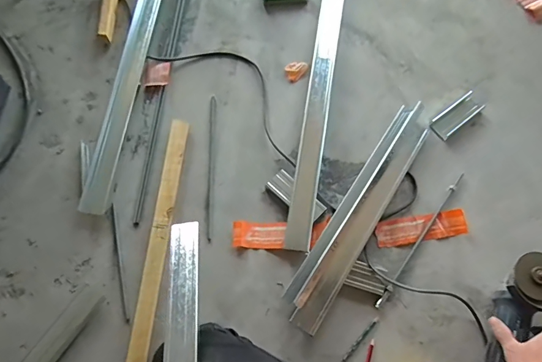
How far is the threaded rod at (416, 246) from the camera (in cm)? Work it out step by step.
Edges: (462, 173), (376, 308)
Physical size ≈ 31.7 cm
Apparent size = sqrt((462 - 376)^2 + (308 - 173)^2) = 160 px
Focal length ≈ 390 px
Distance = focal length * physical size / apparent size = 390 * 31.7 / 160 = 77.3 cm
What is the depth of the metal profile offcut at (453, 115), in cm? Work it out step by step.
Edges: (430, 129), (473, 93)
Physical size ≈ 12.2 cm
Apparent size = sqrt((473 - 430)^2 + (129 - 93)^2) = 56 px
Distance = focal length * physical size / apparent size = 390 * 12.2 / 56 = 85.0 cm
